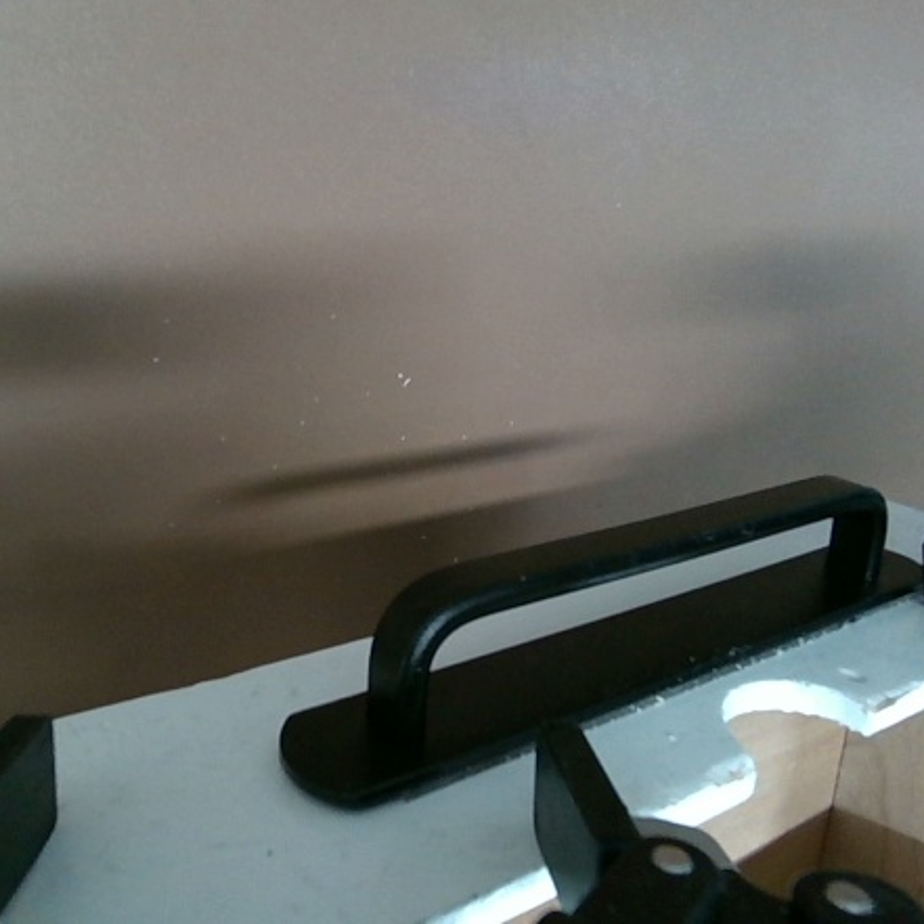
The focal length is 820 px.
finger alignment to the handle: 39 mm right, 28 mm up
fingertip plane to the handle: 11 mm
